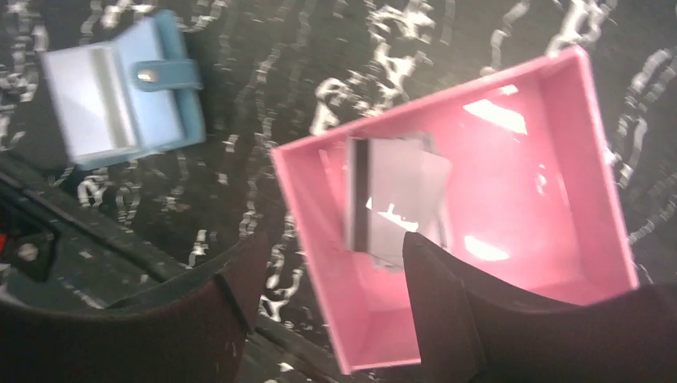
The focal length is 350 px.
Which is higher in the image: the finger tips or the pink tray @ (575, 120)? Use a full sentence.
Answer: In the image, the pink tray @ (575, 120) appears higher than the finger tips.
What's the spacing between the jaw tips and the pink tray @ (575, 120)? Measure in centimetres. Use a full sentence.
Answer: The gap between the jaw tips and the pink tray @ (575, 120) is about 15.3cm.
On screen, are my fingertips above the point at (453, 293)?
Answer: Yes.
